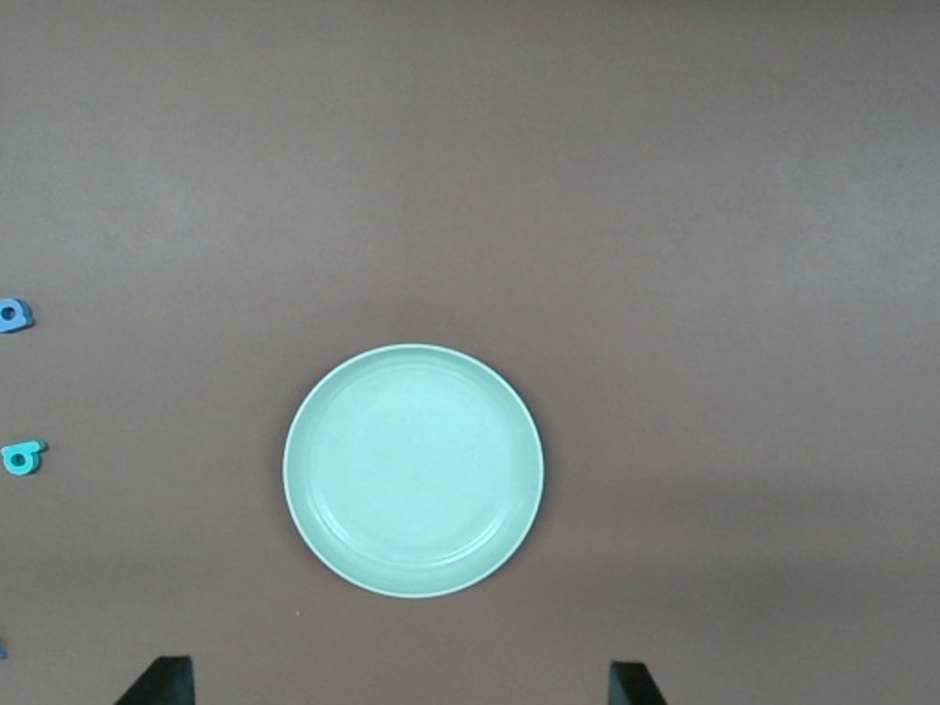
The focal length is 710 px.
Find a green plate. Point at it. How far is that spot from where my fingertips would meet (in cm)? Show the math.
Where the fingertips would meet: at (408, 676), depth ≈ 16.4 cm
Green plate: at (414, 472), depth ≈ 56.0 cm
Ahead = object depth - fingertip depth = 56.0 - 16.4 = 39.6 cm
Right of the fingertips ≈ -2.1 cm
Down from the fingertips ≈ -1.8 cm
Total distance = √(ahead² + right² + down²) = √(39.6² + (-2.1)² + (-1.8)²) = 39.7 cm
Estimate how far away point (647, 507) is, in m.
0.567
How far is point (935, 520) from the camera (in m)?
0.567
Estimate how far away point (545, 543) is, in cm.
57.2
